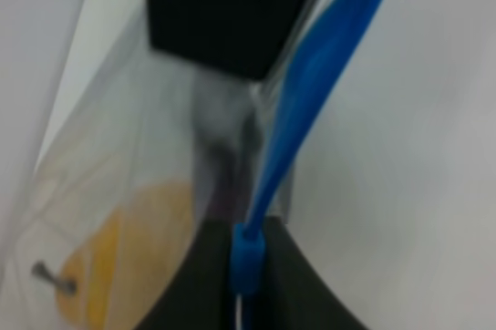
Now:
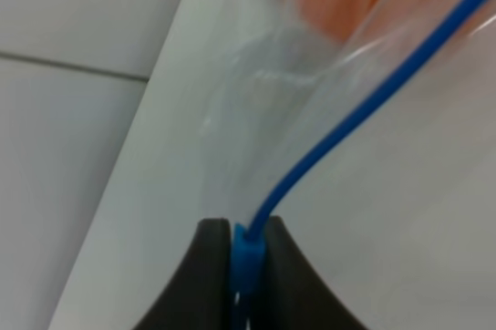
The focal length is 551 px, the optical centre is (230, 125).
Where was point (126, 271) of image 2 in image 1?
out of view
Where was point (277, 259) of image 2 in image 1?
on the gripper
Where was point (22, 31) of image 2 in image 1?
out of view
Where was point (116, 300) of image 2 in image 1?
out of view
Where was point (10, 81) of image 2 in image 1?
out of view
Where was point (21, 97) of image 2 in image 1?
out of view
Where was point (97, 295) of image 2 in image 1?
out of view
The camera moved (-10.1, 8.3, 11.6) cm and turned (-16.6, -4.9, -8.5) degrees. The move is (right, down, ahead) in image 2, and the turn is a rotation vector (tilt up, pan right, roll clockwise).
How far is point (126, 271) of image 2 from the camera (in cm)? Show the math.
In image 1: out of view, so can't triangulate
Depth by eye ≈ 24.5 cm
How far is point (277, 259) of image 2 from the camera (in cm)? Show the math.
In image 1: it moves with the camera, so can't triangulate
Depth by eye ≈ 10.0 cm
